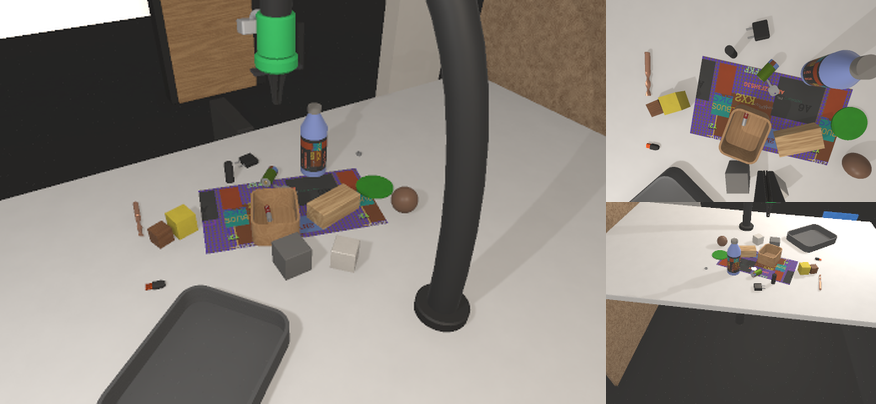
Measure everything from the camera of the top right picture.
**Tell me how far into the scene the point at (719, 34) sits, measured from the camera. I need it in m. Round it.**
0.34 metres

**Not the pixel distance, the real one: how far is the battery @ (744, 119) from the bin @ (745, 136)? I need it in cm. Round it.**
5 centimetres

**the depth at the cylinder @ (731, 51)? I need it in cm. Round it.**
29 centimetres

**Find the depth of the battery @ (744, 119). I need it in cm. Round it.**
35 centimetres

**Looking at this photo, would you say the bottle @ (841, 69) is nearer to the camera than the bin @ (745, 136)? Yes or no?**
yes

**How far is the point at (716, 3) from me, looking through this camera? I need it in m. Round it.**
0.33 metres

